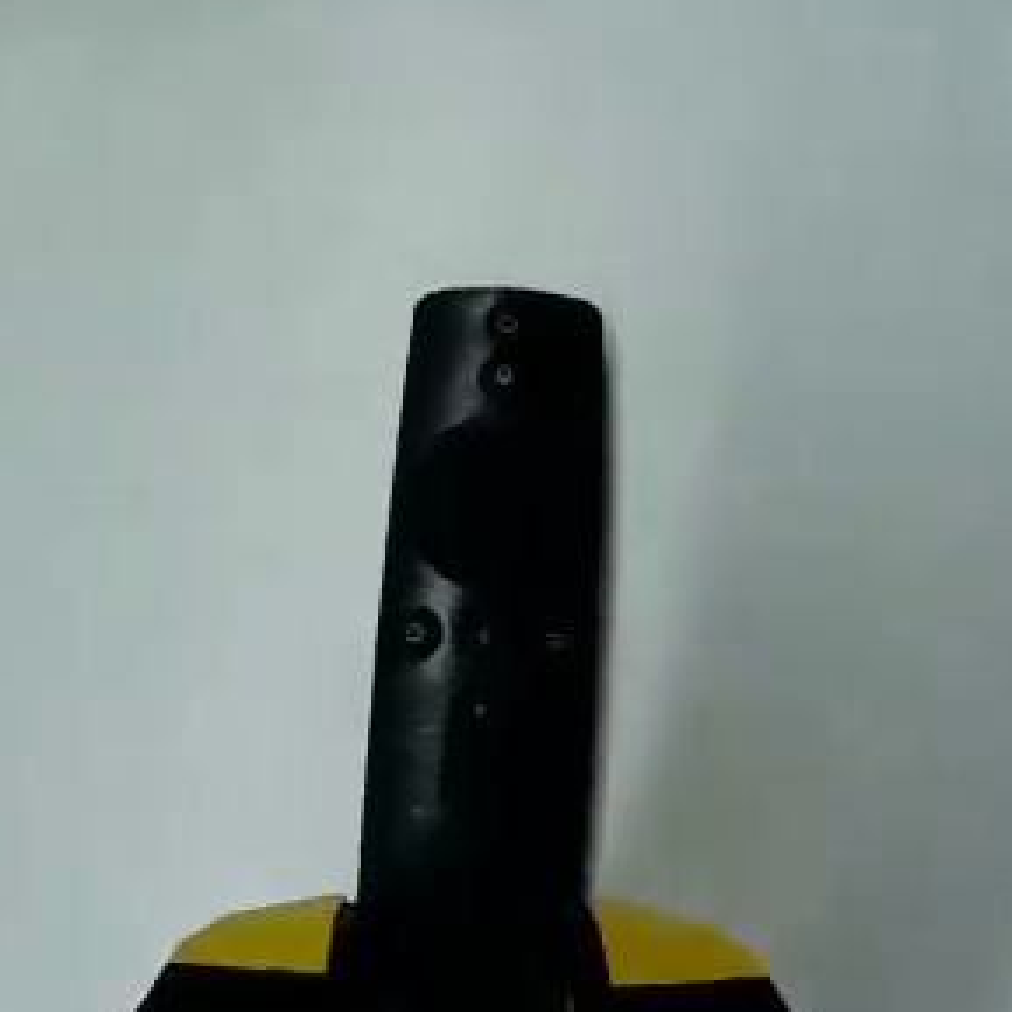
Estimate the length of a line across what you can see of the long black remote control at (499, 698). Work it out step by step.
Physical span ≈ 3.6 cm
Opposite edges: (375, 686), (598, 709)
Span in the image = √((598 − 375)² + (709 − 686)²) = 224 px
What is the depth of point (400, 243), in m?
0.165
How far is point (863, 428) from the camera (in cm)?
14.6
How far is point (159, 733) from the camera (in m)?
0.145
